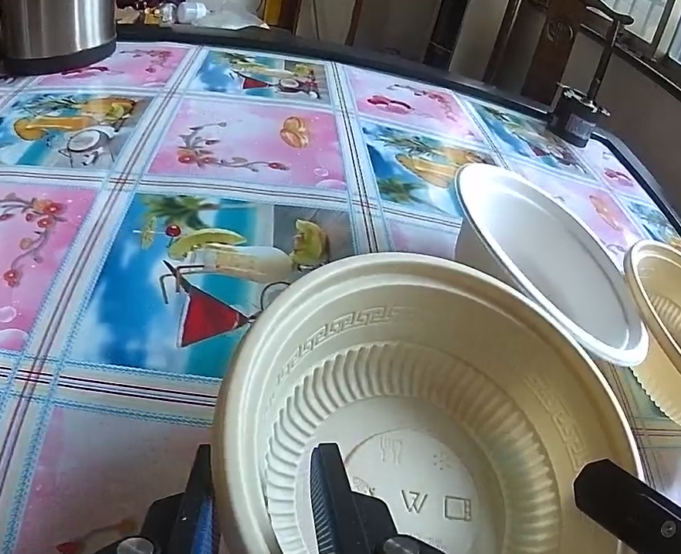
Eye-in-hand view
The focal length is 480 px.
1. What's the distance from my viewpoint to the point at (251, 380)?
It's 0.119 m away.
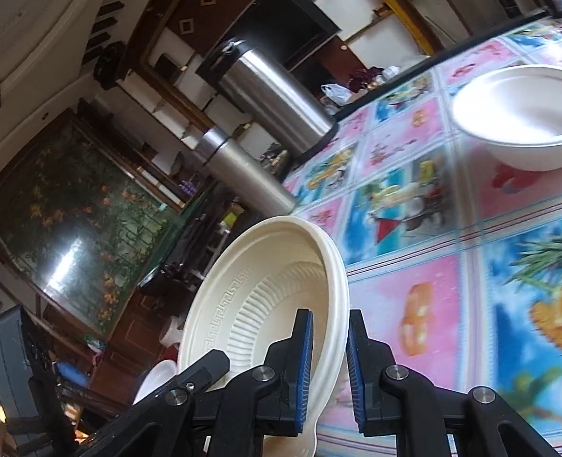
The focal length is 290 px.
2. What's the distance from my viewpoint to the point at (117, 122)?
It's 3.316 m away.
